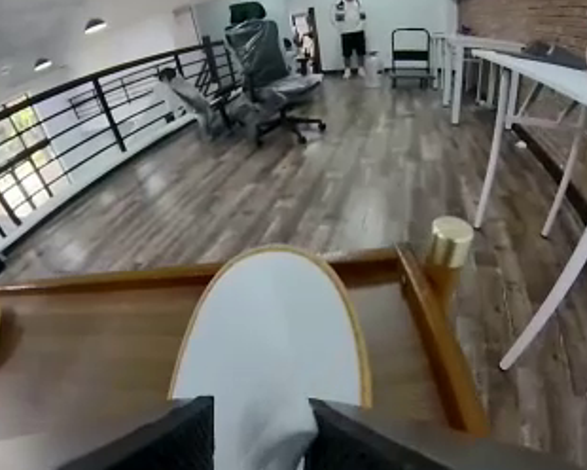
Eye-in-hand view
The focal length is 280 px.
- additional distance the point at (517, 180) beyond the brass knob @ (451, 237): 1.39 metres
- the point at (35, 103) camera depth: 1.74 metres
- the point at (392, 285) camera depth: 0.19 metres
